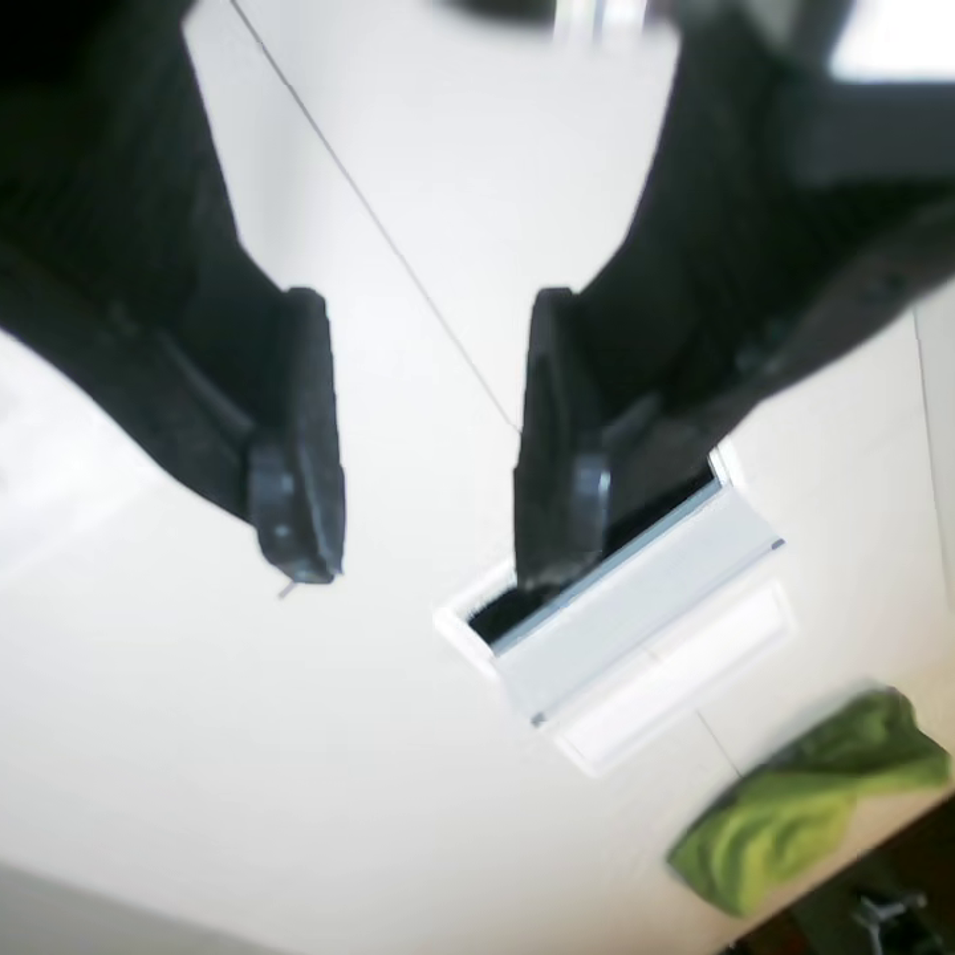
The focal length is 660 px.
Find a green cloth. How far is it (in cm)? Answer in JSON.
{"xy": [804, 801], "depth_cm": 67.2}
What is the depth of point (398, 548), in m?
0.41
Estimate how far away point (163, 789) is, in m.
0.44
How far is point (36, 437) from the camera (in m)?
0.30
